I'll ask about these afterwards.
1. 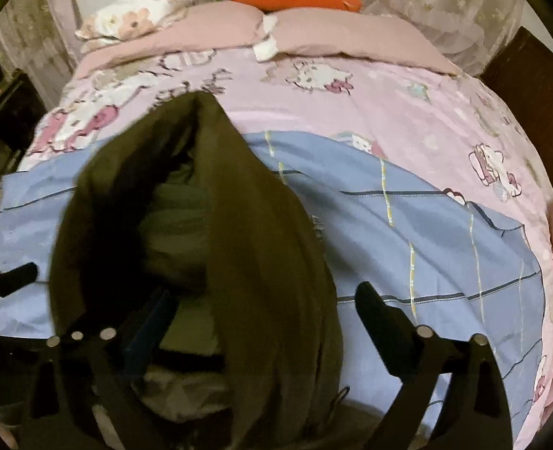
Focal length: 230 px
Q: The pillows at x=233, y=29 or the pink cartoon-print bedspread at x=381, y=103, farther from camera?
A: the pillows
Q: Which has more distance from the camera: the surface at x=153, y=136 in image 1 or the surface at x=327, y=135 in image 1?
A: the surface at x=327, y=135 in image 1
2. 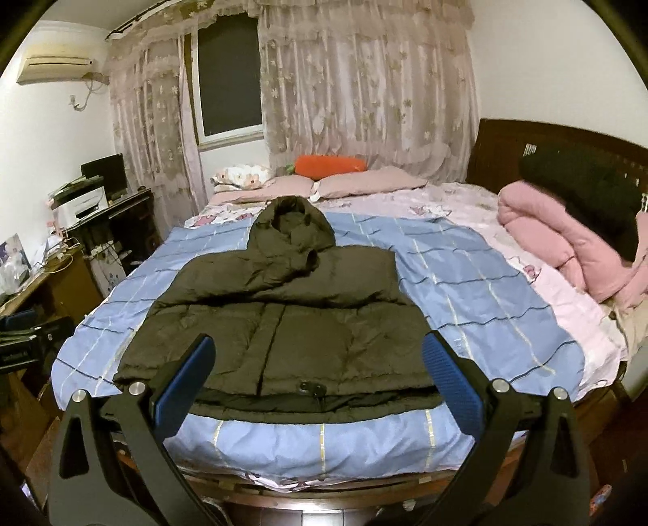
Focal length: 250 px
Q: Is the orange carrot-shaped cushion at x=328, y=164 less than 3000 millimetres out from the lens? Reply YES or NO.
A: YES
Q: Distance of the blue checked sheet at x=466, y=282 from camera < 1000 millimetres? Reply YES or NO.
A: YES
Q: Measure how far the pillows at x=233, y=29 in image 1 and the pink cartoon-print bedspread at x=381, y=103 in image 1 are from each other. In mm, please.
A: 448 millimetres
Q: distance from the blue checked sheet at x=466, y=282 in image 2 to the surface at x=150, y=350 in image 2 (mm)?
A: 735 millimetres
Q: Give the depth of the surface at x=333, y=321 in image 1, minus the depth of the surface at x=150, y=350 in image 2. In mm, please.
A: -215 millimetres
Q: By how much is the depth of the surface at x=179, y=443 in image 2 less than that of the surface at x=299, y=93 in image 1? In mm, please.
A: 108 millimetres
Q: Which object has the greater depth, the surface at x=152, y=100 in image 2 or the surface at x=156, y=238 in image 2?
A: the surface at x=156, y=238 in image 2
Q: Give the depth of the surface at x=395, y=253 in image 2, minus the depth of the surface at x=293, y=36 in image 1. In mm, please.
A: 296 millimetres
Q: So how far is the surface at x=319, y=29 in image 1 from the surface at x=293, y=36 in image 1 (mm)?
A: 91 millimetres
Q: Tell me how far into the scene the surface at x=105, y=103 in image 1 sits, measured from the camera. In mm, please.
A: 362 millimetres
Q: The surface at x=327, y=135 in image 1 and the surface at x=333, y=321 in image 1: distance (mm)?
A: 266 millimetres
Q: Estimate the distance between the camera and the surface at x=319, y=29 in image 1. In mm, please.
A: 430 millimetres
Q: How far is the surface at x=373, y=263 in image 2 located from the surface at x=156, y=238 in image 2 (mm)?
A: 2048 millimetres
